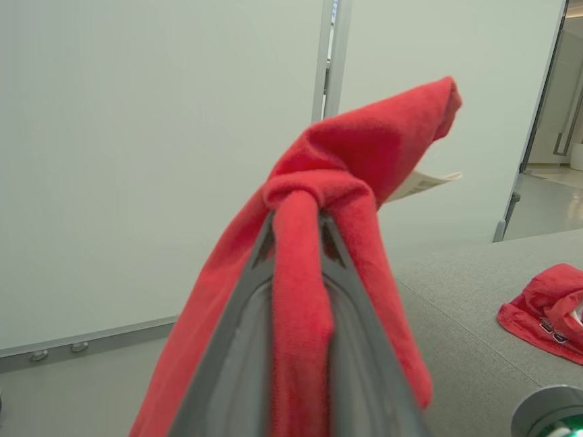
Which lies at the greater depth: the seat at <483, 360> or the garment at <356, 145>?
The seat

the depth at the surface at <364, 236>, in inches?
3.6 in

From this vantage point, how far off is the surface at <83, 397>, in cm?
71.0 cm

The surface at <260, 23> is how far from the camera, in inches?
28.2 in

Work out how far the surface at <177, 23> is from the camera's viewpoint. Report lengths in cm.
63.9 cm

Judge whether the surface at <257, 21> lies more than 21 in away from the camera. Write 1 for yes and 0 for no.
1

